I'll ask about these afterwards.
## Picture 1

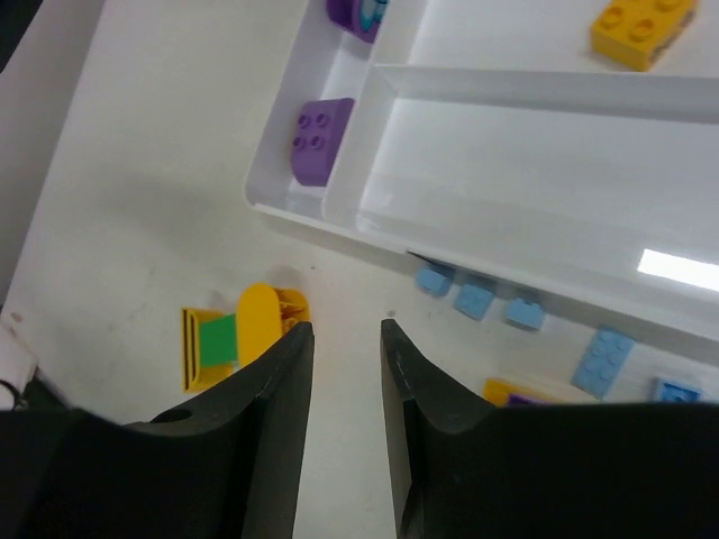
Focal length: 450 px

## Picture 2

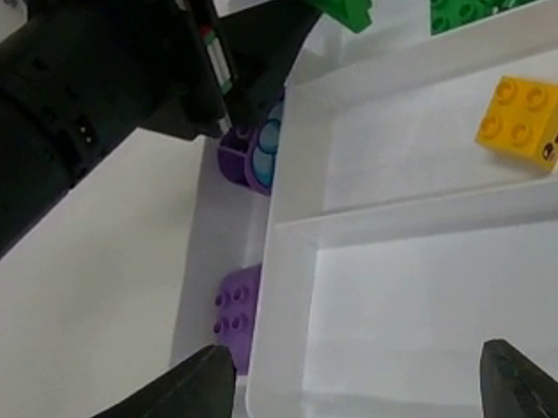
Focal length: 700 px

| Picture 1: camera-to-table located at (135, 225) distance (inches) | 17.1 |
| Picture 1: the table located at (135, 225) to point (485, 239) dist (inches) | 13.7 |
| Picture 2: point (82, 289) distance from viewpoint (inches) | 23.2 |
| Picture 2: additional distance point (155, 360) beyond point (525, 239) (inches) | 7.6 |
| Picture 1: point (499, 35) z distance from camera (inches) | 10.2 |
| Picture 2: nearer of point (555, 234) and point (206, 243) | point (555, 234) |
